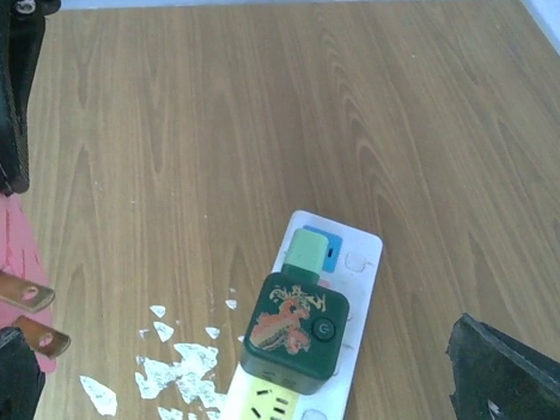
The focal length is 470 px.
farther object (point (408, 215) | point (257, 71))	point (257, 71)
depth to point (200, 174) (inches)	17
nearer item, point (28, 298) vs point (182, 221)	point (28, 298)
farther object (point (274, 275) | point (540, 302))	point (540, 302)
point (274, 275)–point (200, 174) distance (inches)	7
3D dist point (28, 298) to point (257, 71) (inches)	18
